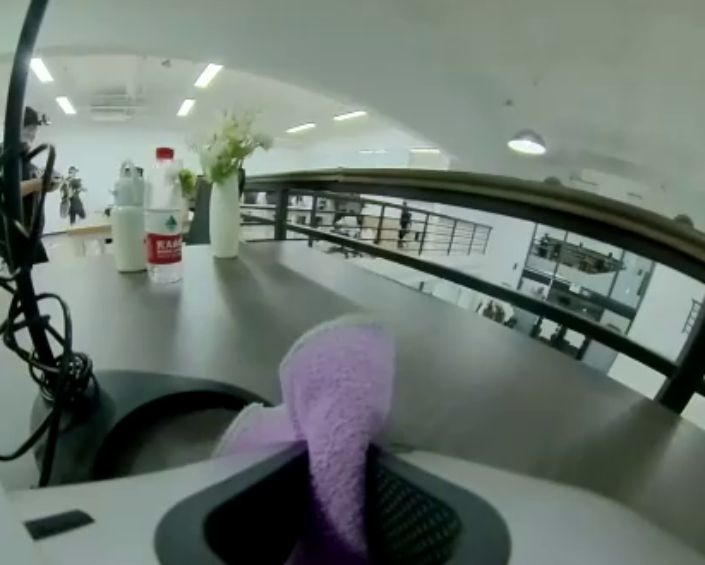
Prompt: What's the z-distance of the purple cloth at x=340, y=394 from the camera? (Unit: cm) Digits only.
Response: 9.3

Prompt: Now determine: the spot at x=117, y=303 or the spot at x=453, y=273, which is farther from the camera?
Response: spot at x=453, y=273

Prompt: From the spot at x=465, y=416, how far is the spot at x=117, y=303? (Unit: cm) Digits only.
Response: 47.2

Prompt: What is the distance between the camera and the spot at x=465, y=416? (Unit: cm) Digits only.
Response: 21.2

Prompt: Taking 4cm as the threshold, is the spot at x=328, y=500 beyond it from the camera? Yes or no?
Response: yes

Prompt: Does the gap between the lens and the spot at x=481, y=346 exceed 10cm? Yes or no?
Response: yes

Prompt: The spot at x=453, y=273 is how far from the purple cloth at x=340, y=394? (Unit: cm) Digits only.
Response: 58.7

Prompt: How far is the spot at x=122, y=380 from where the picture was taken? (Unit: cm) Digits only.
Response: 14.7

